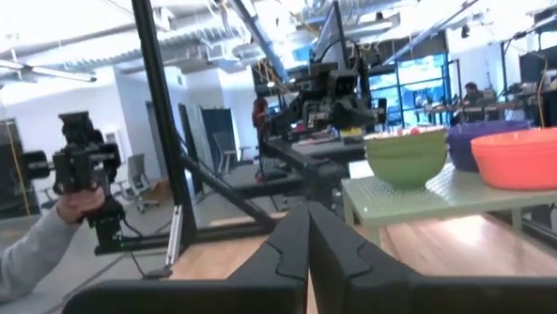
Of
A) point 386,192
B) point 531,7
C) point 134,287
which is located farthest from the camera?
point 531,7

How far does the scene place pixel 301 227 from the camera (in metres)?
0.083

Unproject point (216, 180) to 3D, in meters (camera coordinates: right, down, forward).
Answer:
(-0.160, 0.062, 0.788)

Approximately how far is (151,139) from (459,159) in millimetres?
4505

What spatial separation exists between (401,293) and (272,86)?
15.405ft

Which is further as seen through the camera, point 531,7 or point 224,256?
point 531,7

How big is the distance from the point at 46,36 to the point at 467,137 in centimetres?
505.3

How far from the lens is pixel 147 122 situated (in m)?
4.468

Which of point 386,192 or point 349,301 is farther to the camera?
point 386,192

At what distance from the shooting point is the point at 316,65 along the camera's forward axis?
658mm

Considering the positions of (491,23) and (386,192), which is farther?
(491,23)

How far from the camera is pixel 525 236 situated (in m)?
0.539

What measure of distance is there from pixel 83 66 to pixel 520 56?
556.9cm

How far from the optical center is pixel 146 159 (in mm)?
4357

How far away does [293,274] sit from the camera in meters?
0.059

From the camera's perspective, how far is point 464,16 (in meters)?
4.172

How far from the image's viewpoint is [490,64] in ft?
12.675

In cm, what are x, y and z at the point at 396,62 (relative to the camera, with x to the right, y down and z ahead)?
(171.2, -136.3, 441.0)

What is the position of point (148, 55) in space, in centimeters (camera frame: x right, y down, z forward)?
(-31.4, -24.5, 74.4)

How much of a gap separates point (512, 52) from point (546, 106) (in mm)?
964

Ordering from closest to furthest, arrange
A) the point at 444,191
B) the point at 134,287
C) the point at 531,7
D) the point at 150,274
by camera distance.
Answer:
the point at 134,287 → the point at 444,191 → the point at 150,274 → the point at 531,7

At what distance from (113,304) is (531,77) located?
452.9 cm

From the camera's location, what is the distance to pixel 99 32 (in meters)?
4.008
